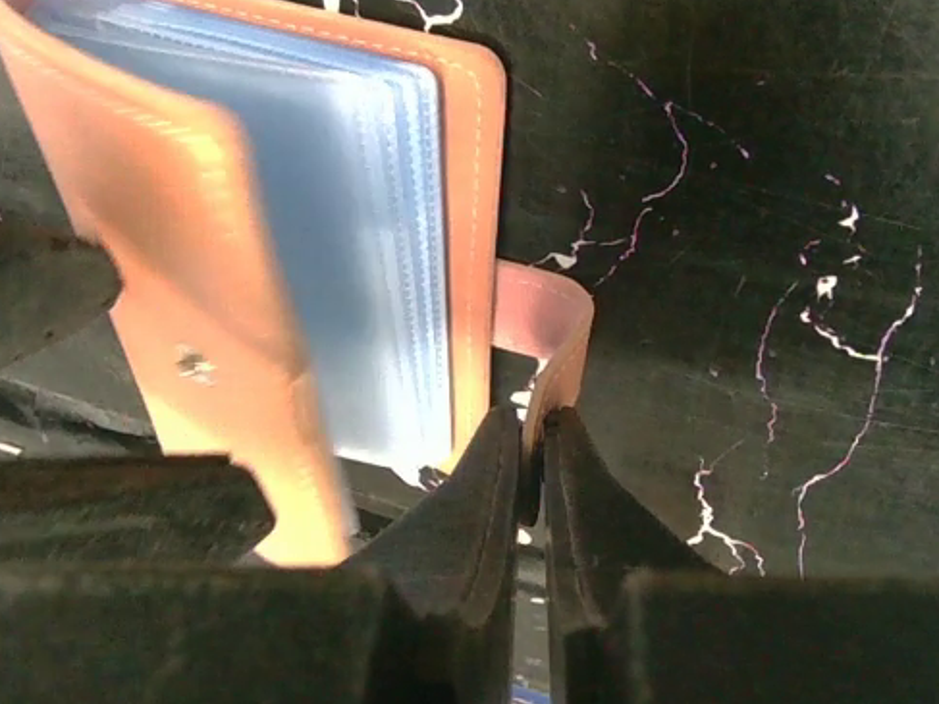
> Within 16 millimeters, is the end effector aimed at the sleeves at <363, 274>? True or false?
False
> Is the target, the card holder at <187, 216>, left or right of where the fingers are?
Left
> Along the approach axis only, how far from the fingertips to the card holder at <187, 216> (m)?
0.008 meters
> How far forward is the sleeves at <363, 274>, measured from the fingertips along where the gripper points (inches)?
1.0 inches
